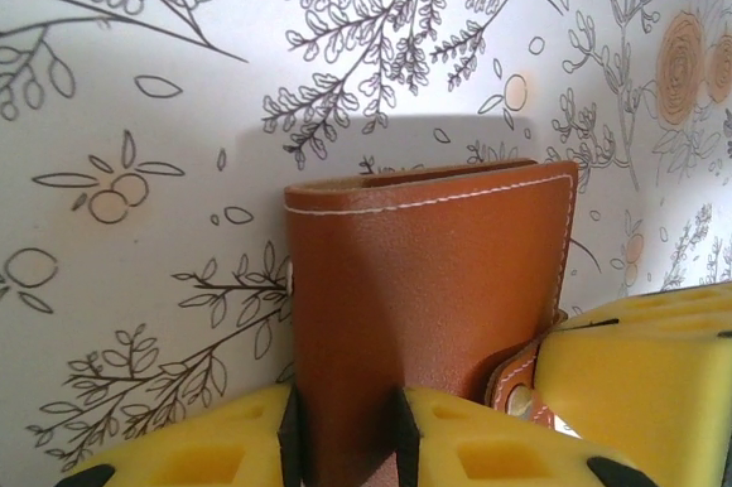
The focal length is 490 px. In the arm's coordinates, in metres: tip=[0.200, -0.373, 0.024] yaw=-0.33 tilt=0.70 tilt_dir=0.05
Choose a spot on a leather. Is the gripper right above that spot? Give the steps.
Leather: pixel (424, 279)
Spot straight below the gripper: (349, 409)
Gap right in the picture ≈ 0.011 m
Gap up in the picture ≈ 0.026 m
Picture right, in the arm's axes = (cos(yaw), sin(yaw)) = (cos(-0.33), sin(-0.33)) = (0.946, -0.324)
Picture up, in the arm's axes = (-sin(yaw), cos(yaw)) = (0.324, 0.946)
Move = gap right · picture right + gap up · picture up = 0.011 · (0.946, -0.324) + 0.026 · (0.324, 0.946) = (0.019, 0.021) m
Goal = tip + move = (0.200, -0.373) + (0.019, 0.021) = (0.219, -0.352) m
Distance to move = √(0.019² + 0.021²) = 0.028 m
Lined up (within 0.02 m)? 0.028 ≥ 0.02, so no
